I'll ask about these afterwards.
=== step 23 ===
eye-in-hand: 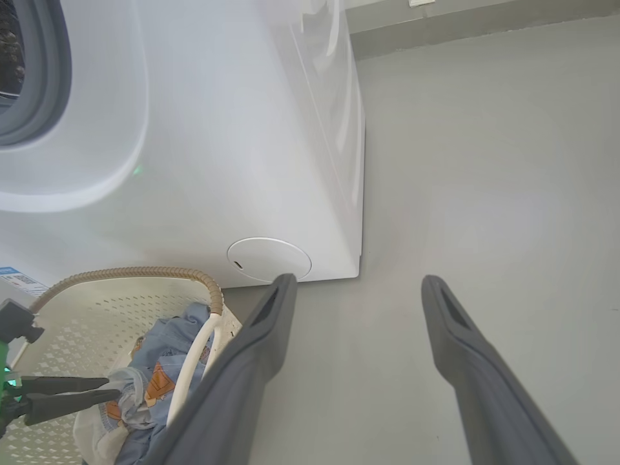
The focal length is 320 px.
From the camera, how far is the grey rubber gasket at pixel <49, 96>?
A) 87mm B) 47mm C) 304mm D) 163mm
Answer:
C) 304mm
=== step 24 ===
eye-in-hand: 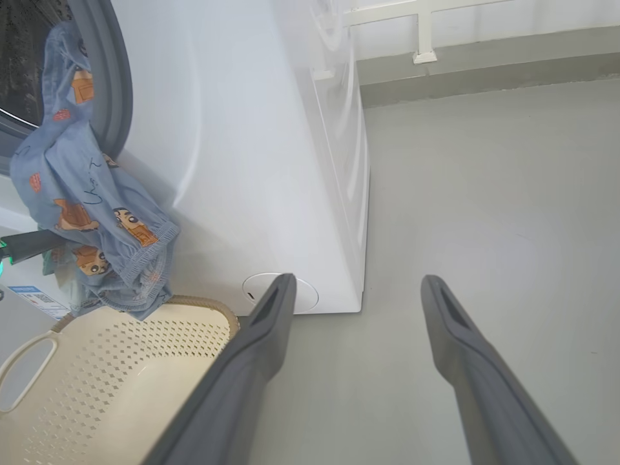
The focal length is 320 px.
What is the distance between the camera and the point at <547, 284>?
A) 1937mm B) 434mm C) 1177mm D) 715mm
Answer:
B) 434mm
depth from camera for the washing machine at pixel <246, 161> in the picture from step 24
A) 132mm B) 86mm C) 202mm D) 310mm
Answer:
D) 310mm
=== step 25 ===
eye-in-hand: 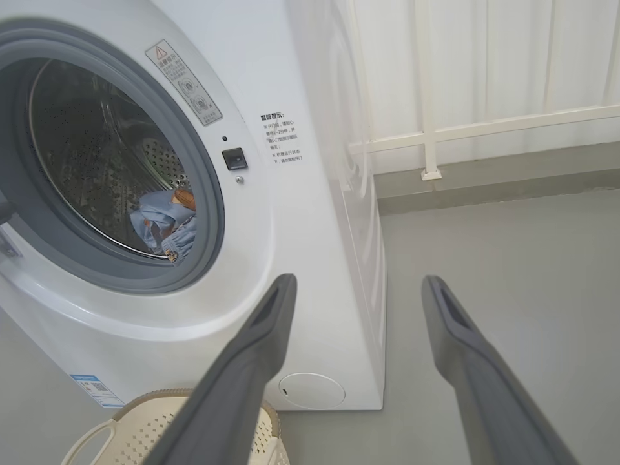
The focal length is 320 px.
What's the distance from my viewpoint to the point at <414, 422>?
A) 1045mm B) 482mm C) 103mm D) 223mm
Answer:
B) 482mm
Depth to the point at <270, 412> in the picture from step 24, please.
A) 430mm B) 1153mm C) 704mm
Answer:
A) 430mm
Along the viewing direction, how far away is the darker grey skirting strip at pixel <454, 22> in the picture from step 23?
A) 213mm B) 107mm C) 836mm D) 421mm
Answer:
C) 836mm
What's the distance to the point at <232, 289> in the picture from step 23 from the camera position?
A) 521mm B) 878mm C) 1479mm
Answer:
A) 521mm
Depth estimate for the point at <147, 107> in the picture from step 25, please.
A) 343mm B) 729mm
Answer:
A) 343mm
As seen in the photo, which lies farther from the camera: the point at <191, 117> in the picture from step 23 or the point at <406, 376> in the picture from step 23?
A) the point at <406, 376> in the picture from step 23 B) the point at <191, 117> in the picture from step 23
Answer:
A) the point at <406, 376> in the picture from step 23
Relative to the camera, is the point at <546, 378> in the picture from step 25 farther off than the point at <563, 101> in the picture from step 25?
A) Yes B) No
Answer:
B) No
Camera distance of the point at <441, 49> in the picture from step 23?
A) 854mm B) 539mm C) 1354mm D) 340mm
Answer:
A) 854mm
